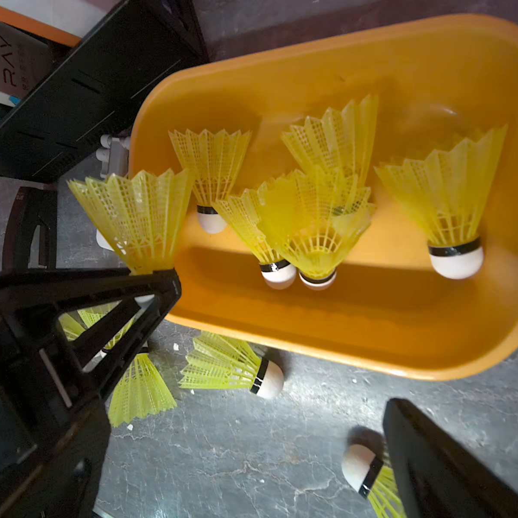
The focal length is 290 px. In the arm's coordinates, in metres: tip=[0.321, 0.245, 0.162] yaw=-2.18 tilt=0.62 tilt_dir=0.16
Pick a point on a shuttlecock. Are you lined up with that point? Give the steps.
Shuttlecock: pixel (438, 187)
Going straight down, the gripper lands at: (311, 342)
Gap right in the picture ≈ 0.063 m
Gap up in the picture ≈ 0.082 m
Picture right, in the arm's axes = (cos(yaw), sin(yaw)) = (cos(-2.18), sin(-2.18)) = (-0.572, -0.820)
Picture up, in the arm's axes = (-sin(yaw), cos(yaw)) = (0.820, -0.572)
Move = gap right · picture right + gap up · picture up = 0.063 · (-0.572, -0.820) + 0.082 · (0.820, -0.572) = (0.031, -0.099) m
Goal = tip + move = (0.321, 0.245) + (0.031, -0.099) = (0.352, 0.146) m
Length of the move = √(0.031² + (-0.099)²) = 0.104 m
Lined up (within 0.02 m)? 0.104 ≥ 0.02, so no
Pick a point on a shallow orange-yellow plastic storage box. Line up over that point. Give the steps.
Shallow orange-yellow plastic storage box: pixel (459, 74)
Going straight down, the gripper lands at: (311, 342)
Gap right in the picture ≈ 0.071 m
Gap up in the picture ≈ 0.139 m
Picture right, in the arm's axes = (cos(yaw), sin(yaw)) = (cos(-2.18), sin(-2.18)) = (-0.572, -0.820)
Picture up, in the arm's axes = (-sin(yaw), cos(yaw)) = (0.820, -0.572)
Move = gap right · picture right + gap up · picture up = 0.071 · (-0.572, -0.820) + 0.139 · (0.820, -0.572) = (0.073, -0.138) m
Goal = tip + move = (0.321, 0.245) + (0.073, -0.138) = (0.394, 0.107) m
Length of the move = √(0.073² + (-0.138)²) = 0.156 m
Lined up to begin with (within 0.02 m)? 0.156 ≥ 0.02, so no
